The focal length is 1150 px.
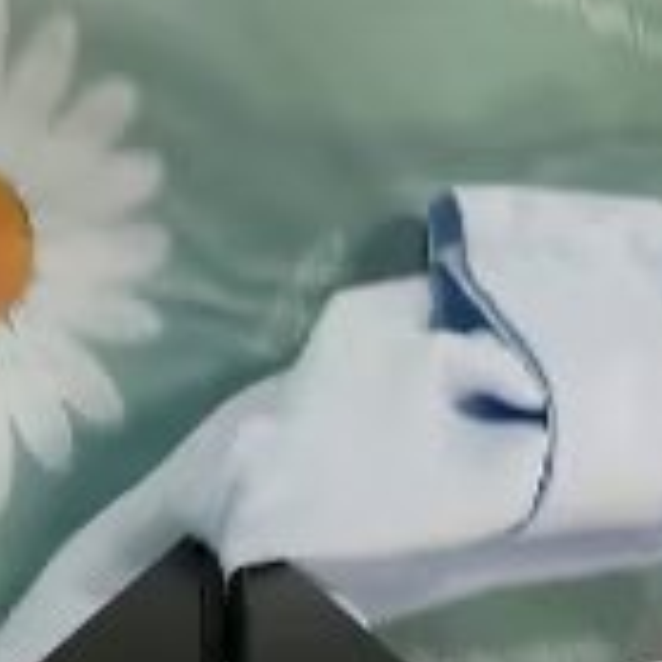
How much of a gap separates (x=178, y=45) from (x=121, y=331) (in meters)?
0.08

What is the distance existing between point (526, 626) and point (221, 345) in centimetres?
19.3

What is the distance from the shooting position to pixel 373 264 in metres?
0.36

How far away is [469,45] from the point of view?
379 millimetres

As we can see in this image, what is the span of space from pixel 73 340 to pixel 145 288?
0.083ft

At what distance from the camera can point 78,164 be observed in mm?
286

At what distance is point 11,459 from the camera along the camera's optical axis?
0.28 meters

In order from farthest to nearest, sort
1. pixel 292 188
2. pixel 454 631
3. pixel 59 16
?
pixel 454 631 > pixel 292 188 > pixel 59 16

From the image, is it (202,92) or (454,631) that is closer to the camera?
(202,92)

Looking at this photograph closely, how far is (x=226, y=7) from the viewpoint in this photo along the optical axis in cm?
31.1

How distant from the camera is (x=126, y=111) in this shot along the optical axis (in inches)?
11.57

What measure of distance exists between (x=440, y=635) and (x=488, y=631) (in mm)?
27

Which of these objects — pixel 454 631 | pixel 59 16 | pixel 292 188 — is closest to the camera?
pixel 59 16

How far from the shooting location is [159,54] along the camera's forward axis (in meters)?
0.30

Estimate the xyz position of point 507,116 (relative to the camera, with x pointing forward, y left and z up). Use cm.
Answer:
(39.6, -5.9, 7.2)

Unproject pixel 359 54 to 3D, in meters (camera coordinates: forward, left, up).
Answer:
(0.346, -0.008, 0.082)

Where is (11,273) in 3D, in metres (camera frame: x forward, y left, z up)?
(0.277, 0.078, 0.014)

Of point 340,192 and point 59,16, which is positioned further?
point 340,192

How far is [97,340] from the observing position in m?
0.30

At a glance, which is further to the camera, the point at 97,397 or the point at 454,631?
the point at 454,631

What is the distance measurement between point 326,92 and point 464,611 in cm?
19.5

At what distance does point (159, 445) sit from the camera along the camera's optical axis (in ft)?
1.03

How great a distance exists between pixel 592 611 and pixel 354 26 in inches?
10.34
